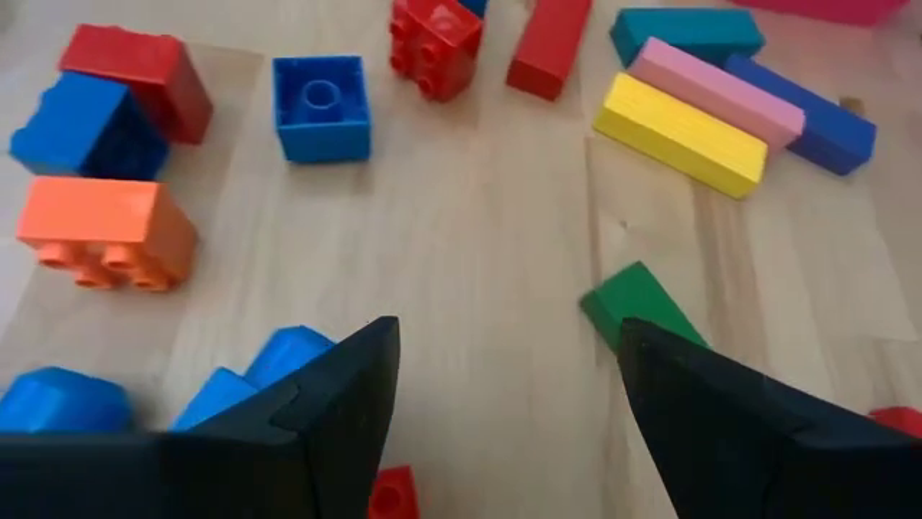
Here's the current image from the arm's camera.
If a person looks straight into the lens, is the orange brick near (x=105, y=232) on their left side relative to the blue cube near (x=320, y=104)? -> no
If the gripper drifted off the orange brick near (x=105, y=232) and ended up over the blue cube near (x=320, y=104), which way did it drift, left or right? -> right
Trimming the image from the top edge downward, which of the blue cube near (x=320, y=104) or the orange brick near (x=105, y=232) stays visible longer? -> the orange brick
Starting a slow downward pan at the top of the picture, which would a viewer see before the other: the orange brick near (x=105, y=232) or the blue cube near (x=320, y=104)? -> the blue cube
